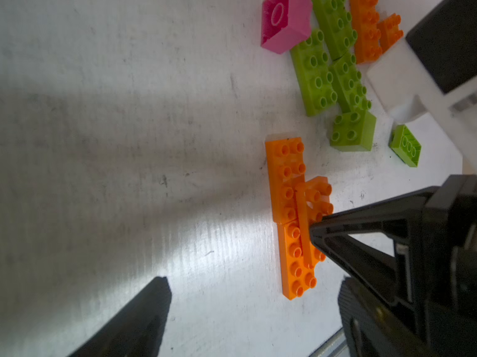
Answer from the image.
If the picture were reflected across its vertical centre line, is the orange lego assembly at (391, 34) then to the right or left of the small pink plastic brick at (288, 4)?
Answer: left
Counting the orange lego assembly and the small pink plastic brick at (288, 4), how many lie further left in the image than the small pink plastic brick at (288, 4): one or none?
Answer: none
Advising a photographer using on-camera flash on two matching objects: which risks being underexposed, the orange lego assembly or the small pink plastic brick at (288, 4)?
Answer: the orange lego assembly
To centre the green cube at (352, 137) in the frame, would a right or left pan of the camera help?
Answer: right
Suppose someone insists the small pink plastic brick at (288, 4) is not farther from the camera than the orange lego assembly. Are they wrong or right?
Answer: right
